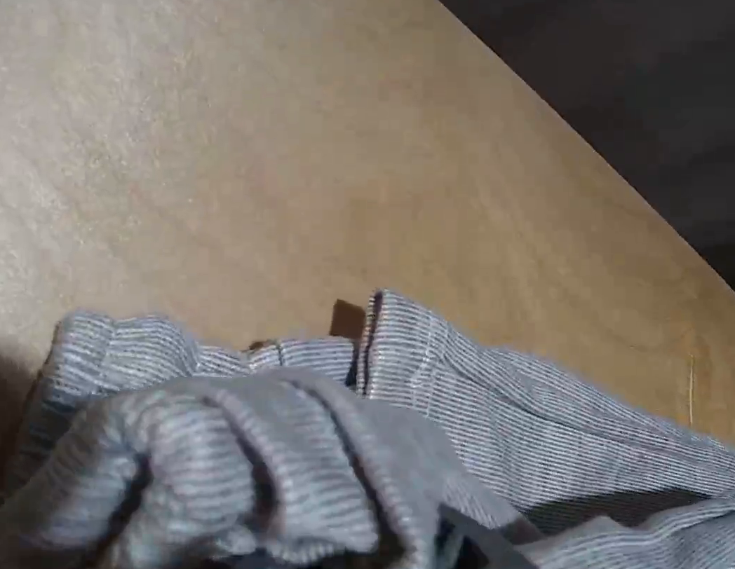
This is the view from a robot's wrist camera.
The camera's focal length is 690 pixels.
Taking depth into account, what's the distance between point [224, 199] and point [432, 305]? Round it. ~8 cm.
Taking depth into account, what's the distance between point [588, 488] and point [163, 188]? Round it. ~18 cm.
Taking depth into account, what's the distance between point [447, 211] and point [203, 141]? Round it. ~9 cm.
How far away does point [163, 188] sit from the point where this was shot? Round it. ~17 cm.
